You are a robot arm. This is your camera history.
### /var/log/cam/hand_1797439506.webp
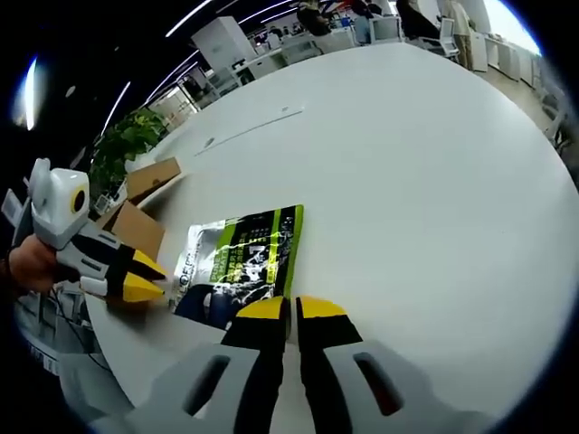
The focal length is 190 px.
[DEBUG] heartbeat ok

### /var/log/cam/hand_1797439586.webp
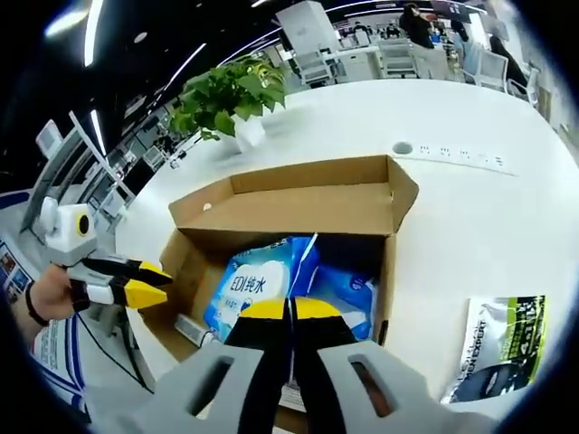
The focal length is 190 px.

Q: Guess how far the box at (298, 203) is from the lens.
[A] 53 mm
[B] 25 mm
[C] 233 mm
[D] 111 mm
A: [C] 233 mm
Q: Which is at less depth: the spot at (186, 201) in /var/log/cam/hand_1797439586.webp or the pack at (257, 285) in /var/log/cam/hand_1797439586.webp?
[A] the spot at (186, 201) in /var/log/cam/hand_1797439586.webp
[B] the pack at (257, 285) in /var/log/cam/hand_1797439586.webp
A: [B] the pack at (257, 285) in /var/log/cam/hand_1797439586.webp
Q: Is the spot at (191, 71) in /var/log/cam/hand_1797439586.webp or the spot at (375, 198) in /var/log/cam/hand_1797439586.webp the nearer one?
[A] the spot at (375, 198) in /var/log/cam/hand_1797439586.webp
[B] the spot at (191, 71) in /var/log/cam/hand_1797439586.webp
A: [A] the spot at (375, 198) in /var/log/cam/hand_1797439586.webp
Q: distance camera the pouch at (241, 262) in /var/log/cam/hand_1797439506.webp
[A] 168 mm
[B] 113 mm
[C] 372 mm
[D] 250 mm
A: [A] 168 mm
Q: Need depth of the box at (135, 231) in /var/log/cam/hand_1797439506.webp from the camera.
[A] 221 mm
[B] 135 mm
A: [A] 221 mm
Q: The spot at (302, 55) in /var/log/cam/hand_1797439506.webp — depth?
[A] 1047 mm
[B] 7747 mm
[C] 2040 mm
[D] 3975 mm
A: [C] 2040 mm
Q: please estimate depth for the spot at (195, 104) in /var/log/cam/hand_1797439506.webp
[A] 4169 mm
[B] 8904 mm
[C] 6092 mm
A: [A] 4169 mm
